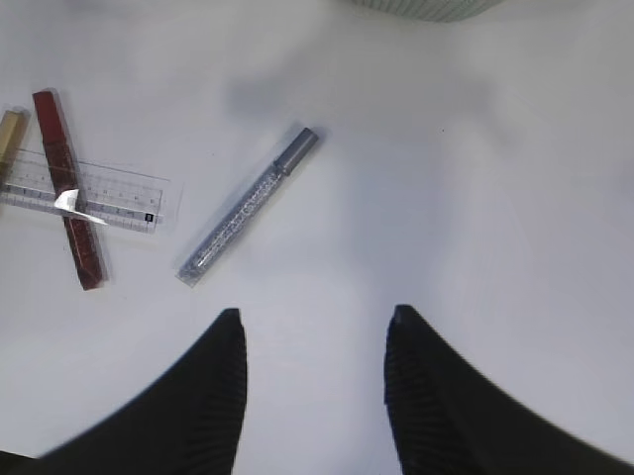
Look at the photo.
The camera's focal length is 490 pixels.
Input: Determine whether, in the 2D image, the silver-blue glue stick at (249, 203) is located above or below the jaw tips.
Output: Above.
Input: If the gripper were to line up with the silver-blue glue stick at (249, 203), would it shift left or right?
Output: Left.
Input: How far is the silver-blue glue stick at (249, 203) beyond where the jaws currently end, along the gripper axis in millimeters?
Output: Approximately 191 mm.
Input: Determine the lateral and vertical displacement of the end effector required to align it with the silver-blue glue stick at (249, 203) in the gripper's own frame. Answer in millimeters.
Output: Left: 38 mm; down: 47 mm.
